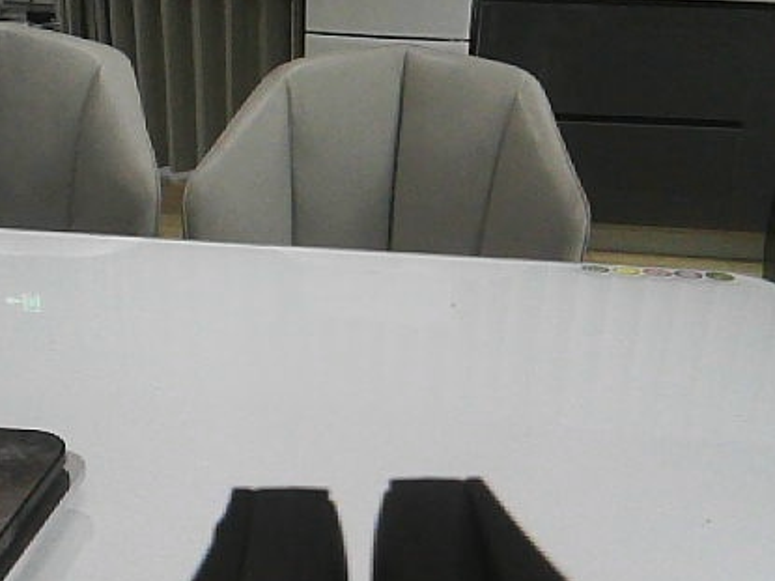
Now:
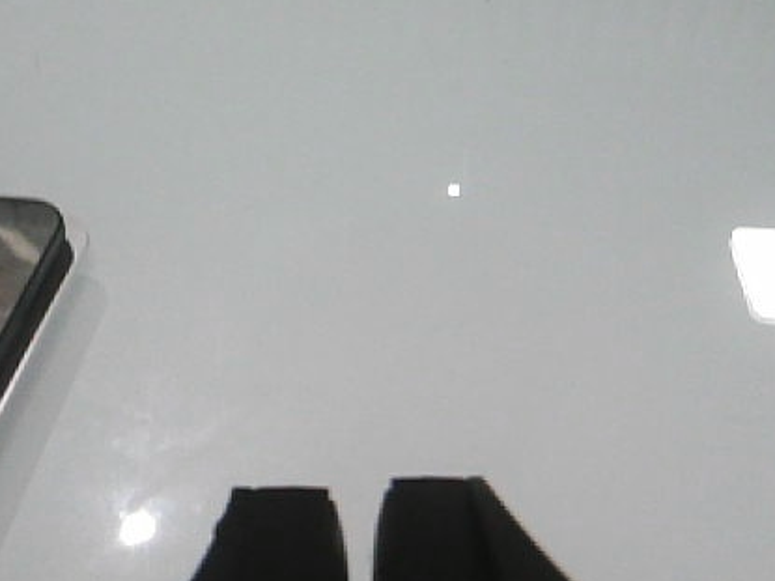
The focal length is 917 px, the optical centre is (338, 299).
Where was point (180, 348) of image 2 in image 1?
[163, 572]
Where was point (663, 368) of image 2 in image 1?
out of view
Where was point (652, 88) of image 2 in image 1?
[602, 377]
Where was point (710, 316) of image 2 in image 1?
[669, 561]
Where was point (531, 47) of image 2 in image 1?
[493, 342]
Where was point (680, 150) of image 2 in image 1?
[630, 425]
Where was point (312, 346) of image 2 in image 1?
hidden
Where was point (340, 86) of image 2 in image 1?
[323, 364]
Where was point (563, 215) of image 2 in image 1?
[526, 473]
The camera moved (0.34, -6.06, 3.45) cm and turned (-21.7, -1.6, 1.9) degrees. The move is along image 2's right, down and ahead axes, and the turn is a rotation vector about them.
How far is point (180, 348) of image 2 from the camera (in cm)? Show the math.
Match in image 1: (163, 572)
Lens distortion: small
Without the rotation = (163, 572) rotated by (21.7, 1.6, -1.9) degrees = (199, 221)
Disparity in y = 221 - 348 = -127 px
Pixels from centre = 221 - 299 = -78 px
Depth = (focal length * move down - pixels from centre * move ahead) / disparity = (917 * (-6.06) - (-78) * 3.45) / (-127) = (-5557.02 - (-269.1)) / (-127) = -5287.92 / (-127) = 41.6 cm
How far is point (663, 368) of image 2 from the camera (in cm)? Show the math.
Match in image 1: out of view, so can't triangulate
Depth by eye: about 40.5 cm
